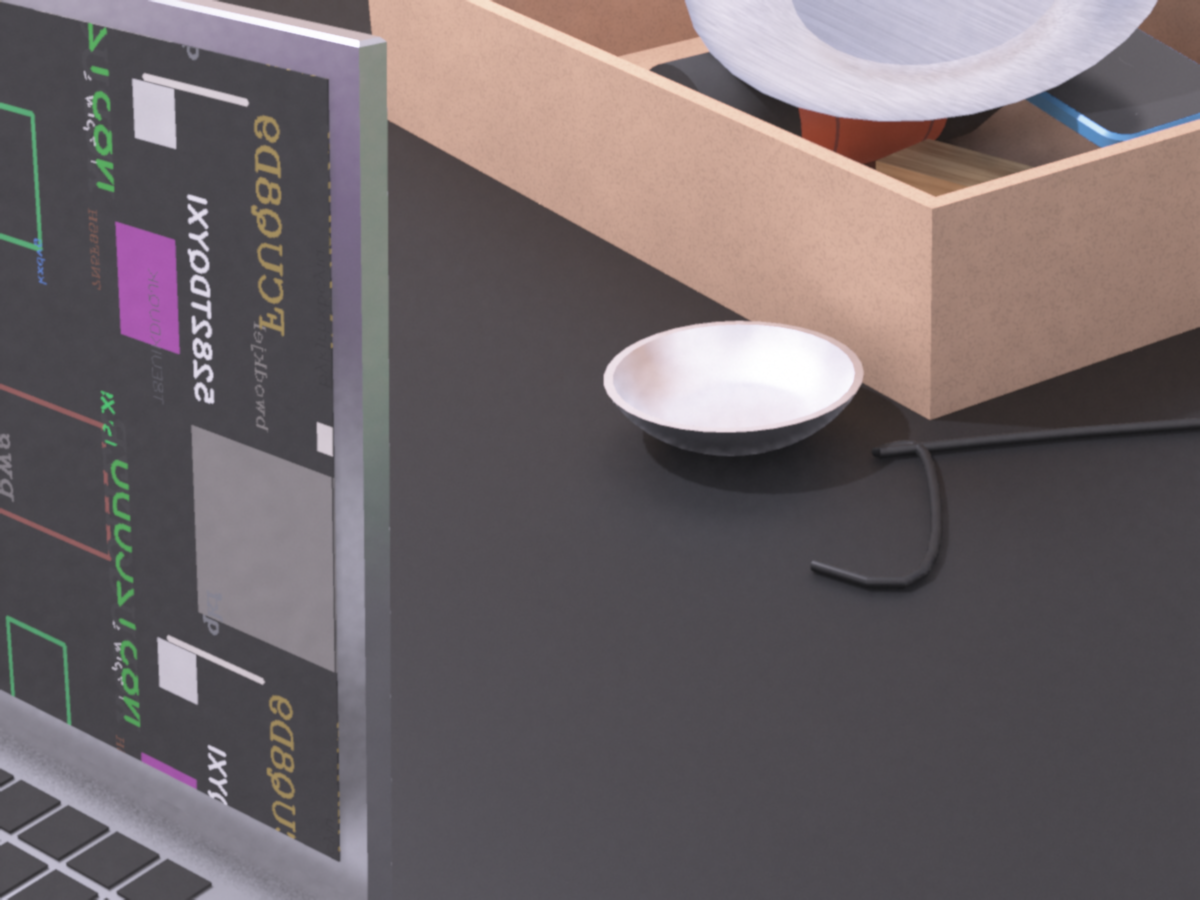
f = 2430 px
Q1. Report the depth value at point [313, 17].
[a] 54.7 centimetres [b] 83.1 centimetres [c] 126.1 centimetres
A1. c

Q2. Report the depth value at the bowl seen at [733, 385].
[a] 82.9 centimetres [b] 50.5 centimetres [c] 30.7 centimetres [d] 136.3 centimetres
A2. a

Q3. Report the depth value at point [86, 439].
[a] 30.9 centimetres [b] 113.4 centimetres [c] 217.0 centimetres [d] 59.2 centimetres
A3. d

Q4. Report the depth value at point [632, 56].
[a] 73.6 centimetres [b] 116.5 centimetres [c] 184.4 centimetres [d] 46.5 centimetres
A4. b

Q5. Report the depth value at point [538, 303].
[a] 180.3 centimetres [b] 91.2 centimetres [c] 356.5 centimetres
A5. b

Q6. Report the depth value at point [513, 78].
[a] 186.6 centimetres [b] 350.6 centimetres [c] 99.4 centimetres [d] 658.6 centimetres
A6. c

